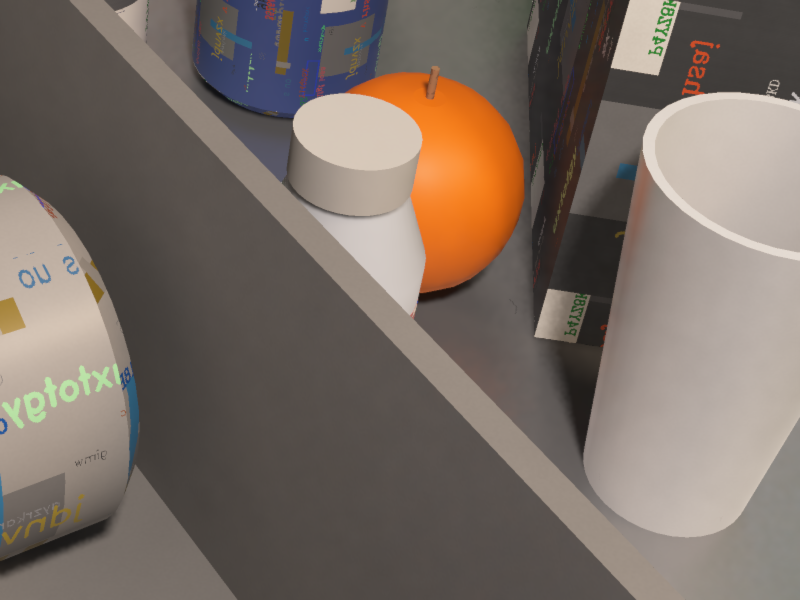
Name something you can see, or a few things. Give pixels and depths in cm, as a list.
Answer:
- cup [702,317]: 39.8 cm

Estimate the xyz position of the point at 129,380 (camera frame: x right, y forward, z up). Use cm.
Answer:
(-6.1, 37.4, -1.8)

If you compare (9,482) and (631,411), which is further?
(631,411)

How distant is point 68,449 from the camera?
365mm

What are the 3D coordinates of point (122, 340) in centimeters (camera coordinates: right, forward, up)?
(-6.3, 37.4, -0.9)

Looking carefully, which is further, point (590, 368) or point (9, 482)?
point (590, 368)

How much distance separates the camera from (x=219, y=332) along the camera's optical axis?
1.233 ft

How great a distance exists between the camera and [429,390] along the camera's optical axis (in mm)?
311

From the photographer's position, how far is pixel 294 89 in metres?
0.56

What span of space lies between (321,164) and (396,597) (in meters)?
0.10

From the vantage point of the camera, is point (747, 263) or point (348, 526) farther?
point (747, 263)

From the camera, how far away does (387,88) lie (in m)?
0.49

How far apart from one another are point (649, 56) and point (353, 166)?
0.11 meters

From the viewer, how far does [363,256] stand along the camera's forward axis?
1.256 feet

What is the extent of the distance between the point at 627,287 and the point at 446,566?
4.71 inches

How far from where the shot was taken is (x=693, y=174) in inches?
17.21

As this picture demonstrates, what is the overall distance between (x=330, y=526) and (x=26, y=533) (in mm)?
71

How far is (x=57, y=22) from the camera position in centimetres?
39.8
